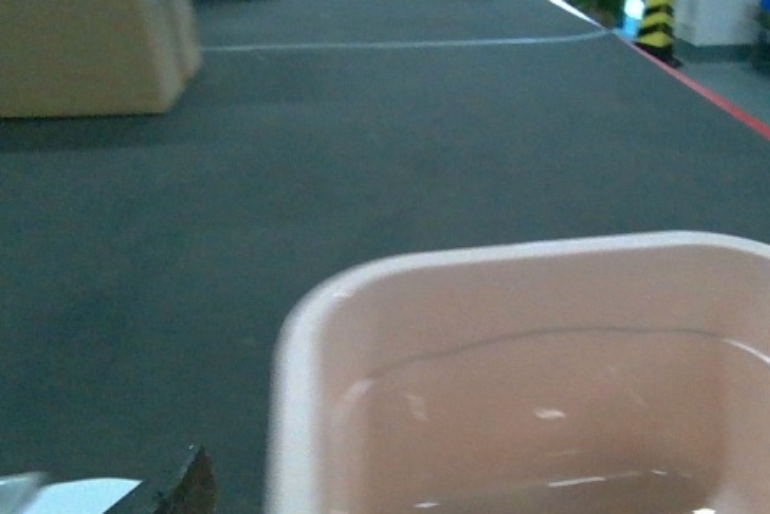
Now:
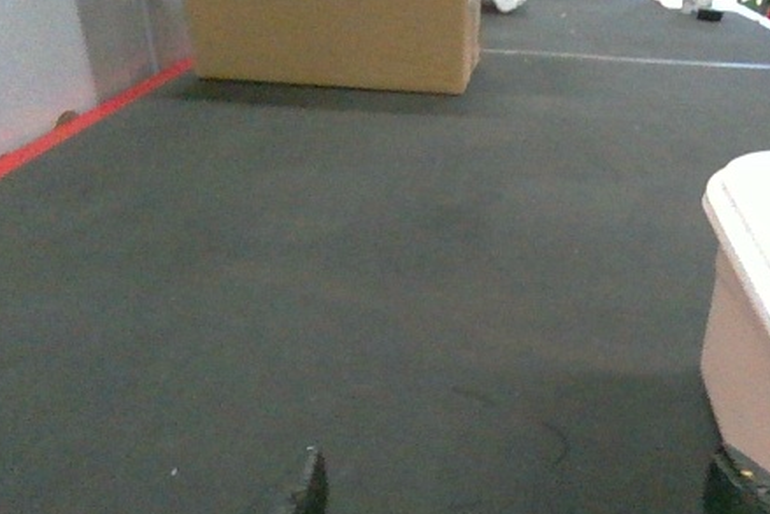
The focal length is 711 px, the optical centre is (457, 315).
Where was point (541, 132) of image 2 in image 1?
[251, 156]
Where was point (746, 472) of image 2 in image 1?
on the gripper
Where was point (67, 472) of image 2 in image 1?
out of view
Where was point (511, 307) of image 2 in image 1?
[131, 463]
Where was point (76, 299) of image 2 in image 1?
out of view
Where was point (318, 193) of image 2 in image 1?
out of view
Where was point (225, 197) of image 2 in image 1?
out of view
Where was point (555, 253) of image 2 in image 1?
[222, 349]
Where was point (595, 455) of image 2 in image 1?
out of view
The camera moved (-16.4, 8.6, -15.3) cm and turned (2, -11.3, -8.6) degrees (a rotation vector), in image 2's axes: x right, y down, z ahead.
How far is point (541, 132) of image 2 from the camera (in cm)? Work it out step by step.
Match in image 1: (251, 156)
Lens distortion: small
Corrected for the turn = (251, 156) rotated by (-2, 11.3, 8.6) degrees = (420, 169)
Parallax in x = 420 − 541 = -121 px
Pixels from centre = 420 − 457 = -37 px
Depth = (focal length × move right − pixels from centre × move ahead) ÷ parallax = (711 × (-16.4) − (-37) × (-15.3)) ÷ (-121) = (-11660.4 − 566.1) ÷ (-121) = -12226.5 ÷ (-121) = 101.0 cm
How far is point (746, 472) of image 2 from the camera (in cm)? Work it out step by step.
Match in image 1: it moves with the camera, so can't triangulate
Estimated depth ≈ 9.2 cm
